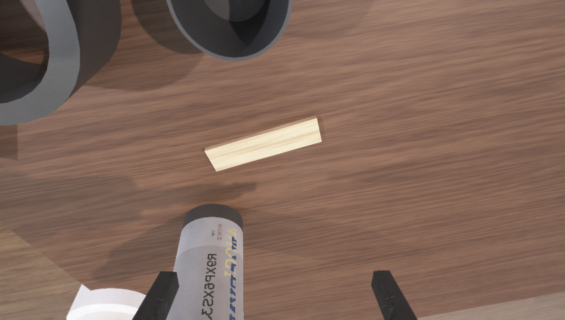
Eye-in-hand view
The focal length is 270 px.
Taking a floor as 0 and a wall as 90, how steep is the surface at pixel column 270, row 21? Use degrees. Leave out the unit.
84
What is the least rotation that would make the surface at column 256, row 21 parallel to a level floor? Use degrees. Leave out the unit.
76
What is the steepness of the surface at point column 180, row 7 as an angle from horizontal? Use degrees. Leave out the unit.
88
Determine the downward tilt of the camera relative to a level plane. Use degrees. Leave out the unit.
50
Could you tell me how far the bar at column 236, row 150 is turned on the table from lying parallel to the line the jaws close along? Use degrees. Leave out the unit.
16
